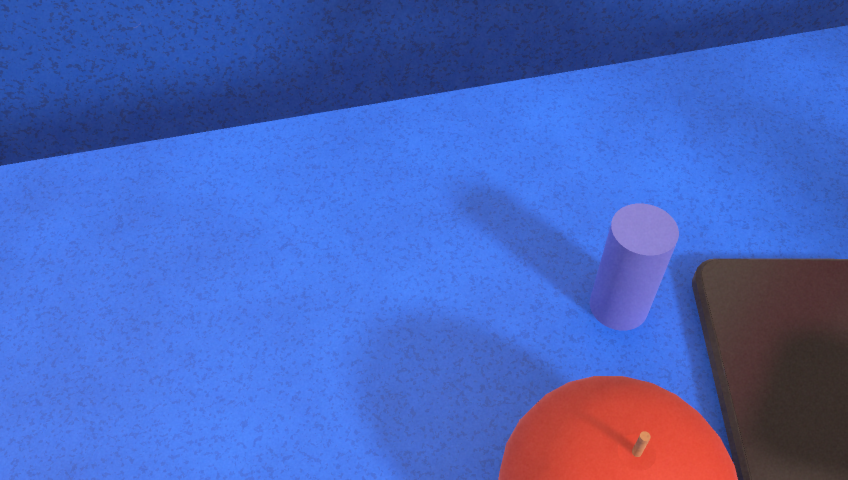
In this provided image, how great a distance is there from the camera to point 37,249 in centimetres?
31.1

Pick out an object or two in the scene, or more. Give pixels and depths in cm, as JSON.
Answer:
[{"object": "cylinder", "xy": [632, 265], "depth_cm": 25.0}]

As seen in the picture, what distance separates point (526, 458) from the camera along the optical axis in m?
0.201

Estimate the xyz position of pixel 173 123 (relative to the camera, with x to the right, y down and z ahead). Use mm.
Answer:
(-251, -117, 752)

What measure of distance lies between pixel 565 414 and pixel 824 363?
118 millimetres

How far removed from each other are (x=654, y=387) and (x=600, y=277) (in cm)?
6.5

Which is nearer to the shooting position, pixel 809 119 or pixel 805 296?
pixel 805 296

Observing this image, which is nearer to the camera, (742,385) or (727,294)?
(742,385)

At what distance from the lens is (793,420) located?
250mm

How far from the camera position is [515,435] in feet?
0.696

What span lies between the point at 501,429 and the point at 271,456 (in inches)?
3.10

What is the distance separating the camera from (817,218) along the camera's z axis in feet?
1.022

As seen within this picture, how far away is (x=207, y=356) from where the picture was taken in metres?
0.279

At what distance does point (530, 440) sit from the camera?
0.204 meters

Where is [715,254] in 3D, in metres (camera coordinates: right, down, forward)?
(0.117, 0.006, 0.302)

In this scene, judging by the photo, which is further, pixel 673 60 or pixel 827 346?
pixel 673 60

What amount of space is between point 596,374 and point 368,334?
85 mm

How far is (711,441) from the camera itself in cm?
19.9
